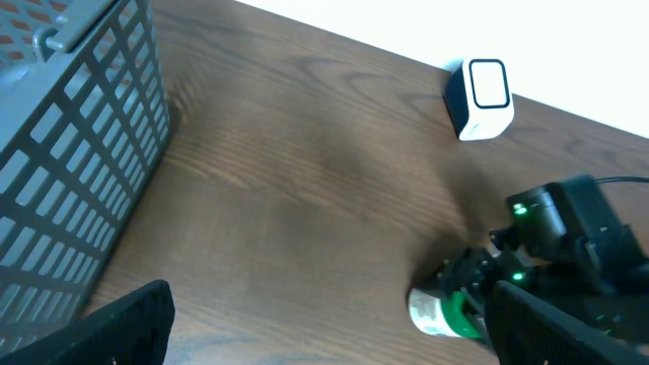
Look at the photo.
> In order to align with the grey plastic basket located at (84, 113), should the arm translate left or right?
Left.
> Ignoring left-right and up-down, how far ahead of the fingers along the gripper's pointing direction is the grey plastic basket located at (84, 113)?
Approximately 16.6 centimeters.
> Compute the up-down displacement of the grey plastic basket located at (84, 113) from the gripper's pointing axis in the gripper frame.
Up by 1.3 centimeters.
